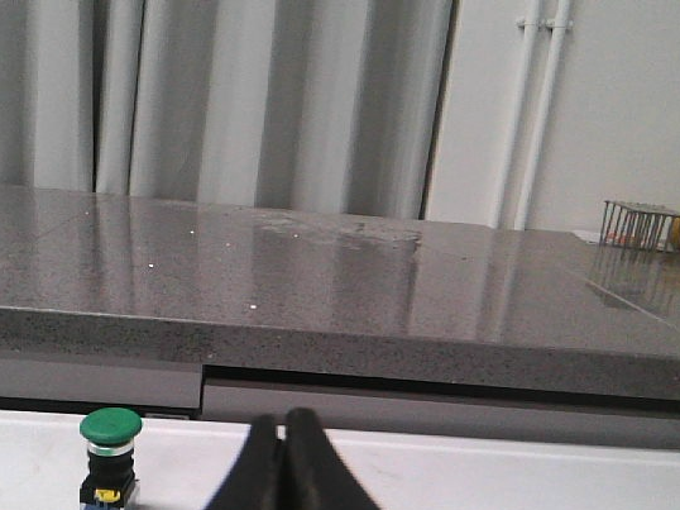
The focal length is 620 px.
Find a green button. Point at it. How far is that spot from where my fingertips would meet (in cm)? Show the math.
Where the fingertips would meet: at (293, 460), depth ≈ 11.7 cm
Green button: at (111, 424), depth ≈ 39.9 cm
Ahead = object depth - fingertip depth = 39.9 - 11.7 = 28.2 cm
Right of the fingertips ≈ -10.9 cm
Down from the fingertips ≈ 5.5 cm
Total distance = √(ahead² + right² + down²) = √(28.2² + (-10.9)² + 5.5²) = 30.7 cm
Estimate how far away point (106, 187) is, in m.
1.117
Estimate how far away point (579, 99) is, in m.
1.087
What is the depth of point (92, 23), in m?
1.051
